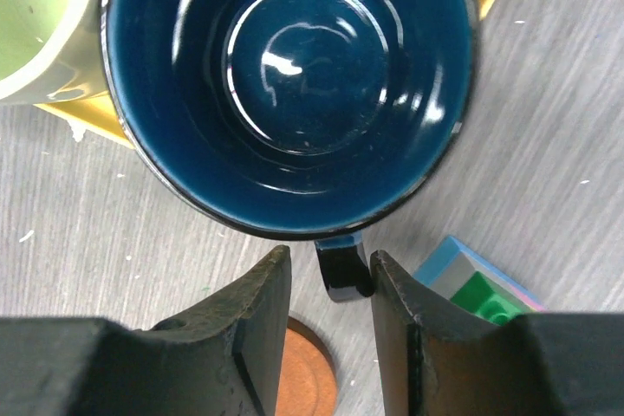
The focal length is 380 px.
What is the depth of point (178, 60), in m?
0.11
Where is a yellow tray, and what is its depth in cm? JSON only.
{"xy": [91, 112], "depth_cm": 16.7}
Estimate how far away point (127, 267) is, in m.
0.20
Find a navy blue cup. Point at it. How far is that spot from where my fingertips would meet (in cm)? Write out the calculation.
Where the fingertips would meet: at (328, 258), depth ~ 14.9 cm
Navy blue cup: at (290, 99), depth ~ 15.9 cm
Ahead = object depth - fingertip depth = 15.9 - 14.9 = 1.0 cm
Right of the fingertips ~ -1.6 cm
Down from the fingertips ~ -6.6 cm
Straight-line distance = sqrt(ahead**2 + right**2 + down**2) = sqrt(1.0**2 + (-1.6)**2 + (-6.6)**2) = 6.9 cm
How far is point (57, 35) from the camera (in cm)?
8.1
